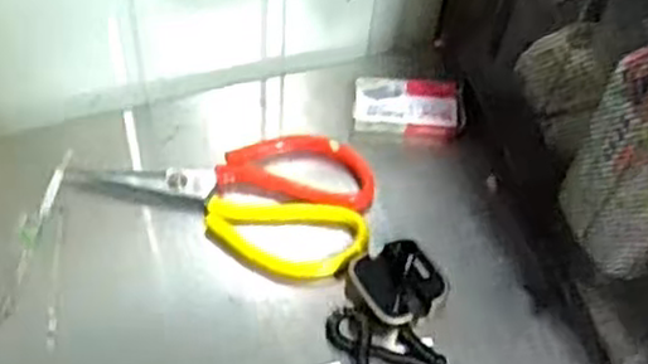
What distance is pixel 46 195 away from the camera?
56.4 centimetres

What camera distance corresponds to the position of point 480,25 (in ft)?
1.896

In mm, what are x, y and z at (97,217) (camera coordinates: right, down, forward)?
(-140, 22, 559)

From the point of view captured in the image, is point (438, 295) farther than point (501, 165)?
No

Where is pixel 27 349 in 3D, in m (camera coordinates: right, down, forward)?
(-0.167, 0.095, 0.505)

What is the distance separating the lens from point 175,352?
0.510m

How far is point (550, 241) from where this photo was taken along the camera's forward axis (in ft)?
1.781

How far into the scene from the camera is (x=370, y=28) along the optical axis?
63.9cm

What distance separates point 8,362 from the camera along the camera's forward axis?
0.502m

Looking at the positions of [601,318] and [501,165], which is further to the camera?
[501,165]

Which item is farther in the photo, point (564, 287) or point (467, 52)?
point (467, 52)

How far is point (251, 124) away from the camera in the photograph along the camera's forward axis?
66.2cm

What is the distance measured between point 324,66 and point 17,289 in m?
0.265

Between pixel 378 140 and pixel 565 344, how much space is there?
0.175 meters

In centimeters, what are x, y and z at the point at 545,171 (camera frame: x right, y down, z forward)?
(13.0, -0.6, 54.7)

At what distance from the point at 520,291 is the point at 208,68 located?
0.250m

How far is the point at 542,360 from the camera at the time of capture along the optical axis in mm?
521

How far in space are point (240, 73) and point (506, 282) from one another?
0.228 meters

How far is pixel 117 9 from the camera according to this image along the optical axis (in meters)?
0.550

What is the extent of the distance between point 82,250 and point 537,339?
273mm

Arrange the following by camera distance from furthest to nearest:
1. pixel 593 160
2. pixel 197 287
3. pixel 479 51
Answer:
pixel 479 51
pixel 197 287
pixel 593 160

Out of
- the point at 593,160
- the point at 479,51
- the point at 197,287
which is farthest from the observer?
the point at 479,51

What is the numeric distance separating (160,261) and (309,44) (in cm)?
19.1
